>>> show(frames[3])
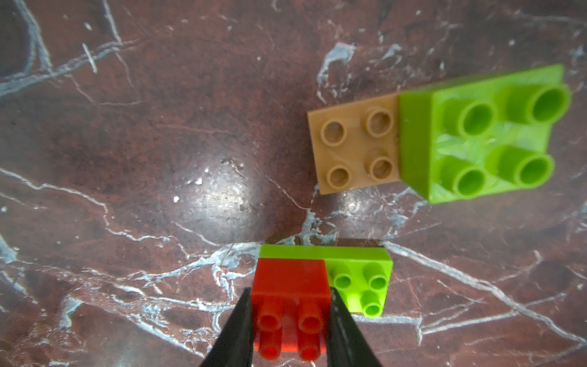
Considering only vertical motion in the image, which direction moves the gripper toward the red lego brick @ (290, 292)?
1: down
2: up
2
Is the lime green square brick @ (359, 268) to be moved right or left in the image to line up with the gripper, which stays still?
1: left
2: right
1
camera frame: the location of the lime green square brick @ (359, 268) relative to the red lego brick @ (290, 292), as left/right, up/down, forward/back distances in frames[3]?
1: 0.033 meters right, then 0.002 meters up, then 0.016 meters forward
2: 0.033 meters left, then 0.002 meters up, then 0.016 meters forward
1
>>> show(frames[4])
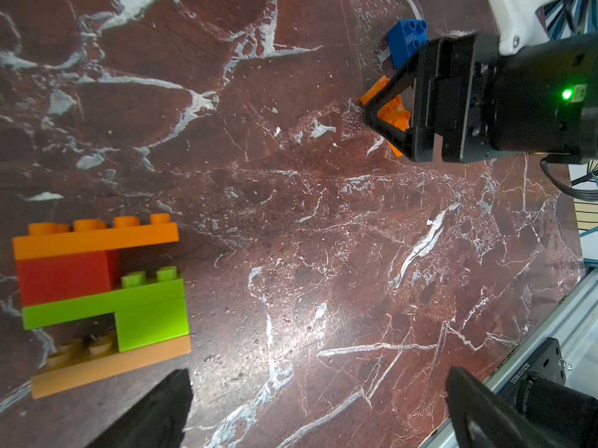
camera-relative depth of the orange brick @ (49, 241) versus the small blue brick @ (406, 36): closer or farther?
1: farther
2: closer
2
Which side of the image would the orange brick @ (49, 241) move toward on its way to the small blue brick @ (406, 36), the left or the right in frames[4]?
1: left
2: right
2
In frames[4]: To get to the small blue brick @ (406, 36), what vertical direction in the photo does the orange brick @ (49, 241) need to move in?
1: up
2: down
1
